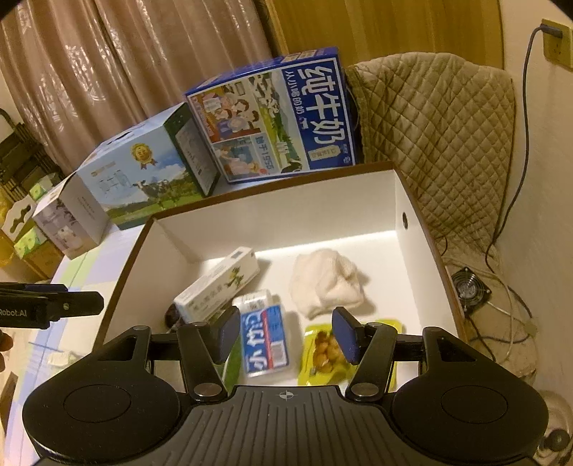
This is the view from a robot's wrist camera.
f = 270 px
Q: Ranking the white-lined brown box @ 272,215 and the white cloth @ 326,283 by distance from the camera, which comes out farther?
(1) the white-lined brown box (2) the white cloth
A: (1)
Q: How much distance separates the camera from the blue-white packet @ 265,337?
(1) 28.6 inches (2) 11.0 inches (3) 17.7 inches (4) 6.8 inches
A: (2)
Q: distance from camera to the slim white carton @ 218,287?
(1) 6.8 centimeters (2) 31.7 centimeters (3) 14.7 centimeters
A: (2)
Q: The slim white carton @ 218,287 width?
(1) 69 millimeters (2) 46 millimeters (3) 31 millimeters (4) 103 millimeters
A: (2)
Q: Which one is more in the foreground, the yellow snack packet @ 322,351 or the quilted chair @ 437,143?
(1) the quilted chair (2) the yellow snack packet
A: (2)
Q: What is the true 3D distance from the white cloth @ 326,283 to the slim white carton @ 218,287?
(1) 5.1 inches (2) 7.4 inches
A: (1)
